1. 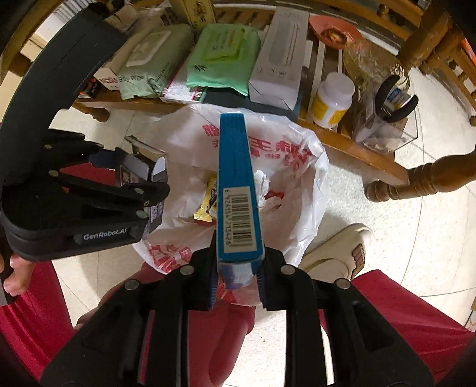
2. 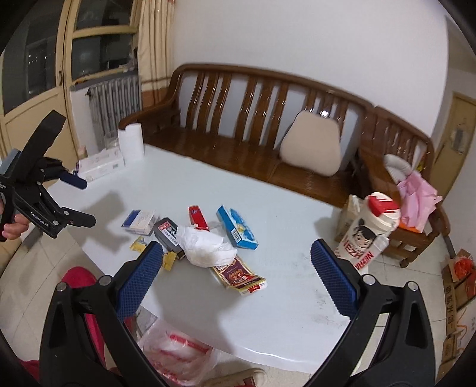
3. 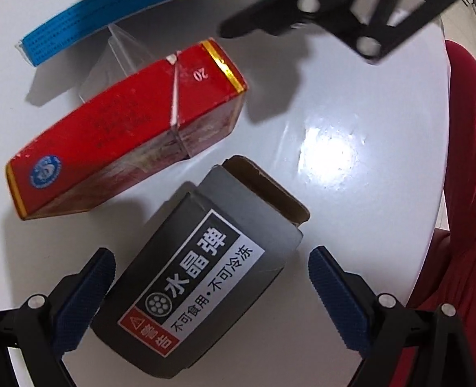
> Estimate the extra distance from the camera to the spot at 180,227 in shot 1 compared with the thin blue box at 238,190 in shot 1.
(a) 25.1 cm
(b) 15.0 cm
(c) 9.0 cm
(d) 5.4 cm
a
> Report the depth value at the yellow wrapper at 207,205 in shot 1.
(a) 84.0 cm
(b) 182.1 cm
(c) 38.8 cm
c
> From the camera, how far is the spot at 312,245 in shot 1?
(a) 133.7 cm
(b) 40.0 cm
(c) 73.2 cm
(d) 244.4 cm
b
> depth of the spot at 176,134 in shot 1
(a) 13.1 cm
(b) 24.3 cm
b
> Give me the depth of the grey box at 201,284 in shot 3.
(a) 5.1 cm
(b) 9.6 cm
b
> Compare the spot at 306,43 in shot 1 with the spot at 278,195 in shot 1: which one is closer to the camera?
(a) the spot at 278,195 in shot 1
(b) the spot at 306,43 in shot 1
b
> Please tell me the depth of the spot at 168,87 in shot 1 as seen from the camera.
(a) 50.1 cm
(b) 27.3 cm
b
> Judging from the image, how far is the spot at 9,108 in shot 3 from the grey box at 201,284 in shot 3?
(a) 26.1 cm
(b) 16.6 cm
b
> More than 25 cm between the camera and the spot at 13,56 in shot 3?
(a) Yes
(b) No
b
